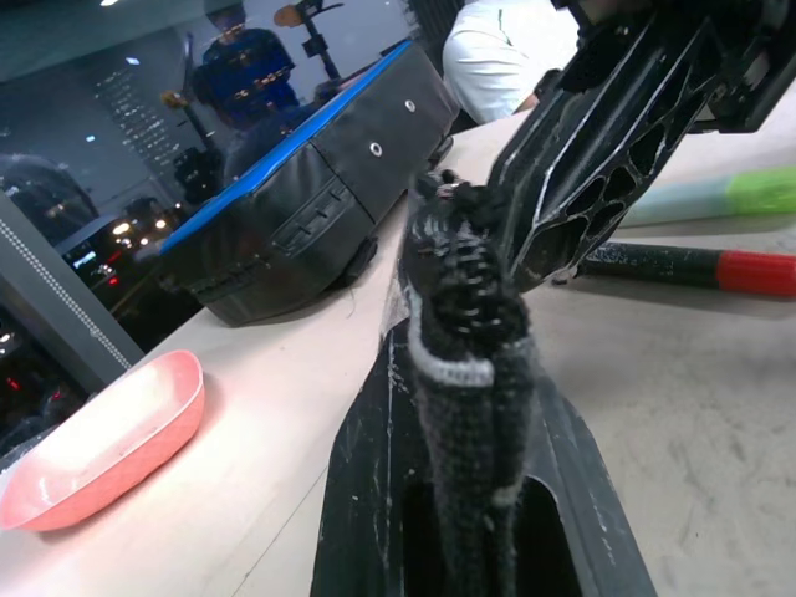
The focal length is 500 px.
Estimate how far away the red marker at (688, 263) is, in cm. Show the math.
Actual size ≈ 1.8 cm
Endpoints: (687, 285), (690, 248)
Apparent size = √((690 - 687)² + (285 - 248)²) = 37 px
Distance from the camera = focal length · actual size / apparent size = 500 · 1.8 / 37 = 24.3 cm
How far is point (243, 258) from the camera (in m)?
0.438
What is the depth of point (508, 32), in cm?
90.6
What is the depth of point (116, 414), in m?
0.417
